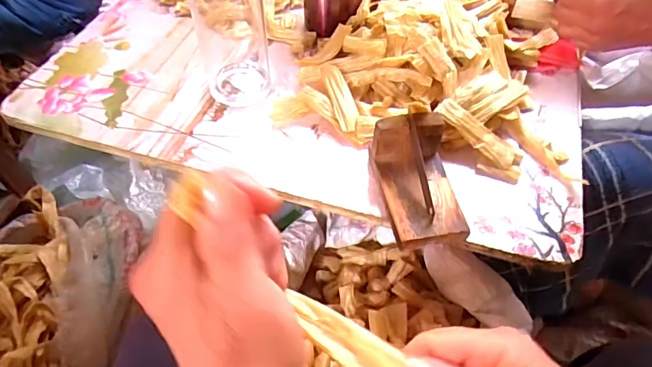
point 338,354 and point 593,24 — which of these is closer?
point 338,354

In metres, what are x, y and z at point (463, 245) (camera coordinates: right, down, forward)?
(0.119, 0.054, 0.397)

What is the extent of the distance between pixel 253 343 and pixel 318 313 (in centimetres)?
6.3

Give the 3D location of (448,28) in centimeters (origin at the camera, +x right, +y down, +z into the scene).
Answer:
(13.1, -16.6, 49.4)

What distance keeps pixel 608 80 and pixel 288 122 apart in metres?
0.552

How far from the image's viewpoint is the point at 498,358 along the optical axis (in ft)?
0.681

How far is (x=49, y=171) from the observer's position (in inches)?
35.76

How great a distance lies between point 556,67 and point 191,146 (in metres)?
0.421

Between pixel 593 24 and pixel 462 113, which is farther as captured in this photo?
pixel 593 24

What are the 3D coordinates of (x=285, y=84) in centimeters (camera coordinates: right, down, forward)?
(-4.5, -11.1, 51.5)

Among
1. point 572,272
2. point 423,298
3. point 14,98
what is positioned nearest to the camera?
point 423,298

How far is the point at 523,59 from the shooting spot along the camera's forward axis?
20.33 inches

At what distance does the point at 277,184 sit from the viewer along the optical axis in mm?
464

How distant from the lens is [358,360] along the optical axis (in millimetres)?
221

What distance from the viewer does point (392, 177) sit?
1.353ft

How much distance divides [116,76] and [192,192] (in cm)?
41.0

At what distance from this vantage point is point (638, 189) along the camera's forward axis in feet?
1.592

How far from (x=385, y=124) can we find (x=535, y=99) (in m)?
0.208

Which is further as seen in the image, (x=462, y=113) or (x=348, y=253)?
(x=348, y=253)

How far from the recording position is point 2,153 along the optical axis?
0.759 metres

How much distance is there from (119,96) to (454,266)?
39.6 centimetres

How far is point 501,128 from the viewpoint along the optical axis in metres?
0.476

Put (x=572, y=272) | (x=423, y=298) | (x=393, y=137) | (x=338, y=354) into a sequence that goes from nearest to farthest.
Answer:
(x=338, y=354), (x=393, y=137), (x=423, y=298), (x=572, y=272)
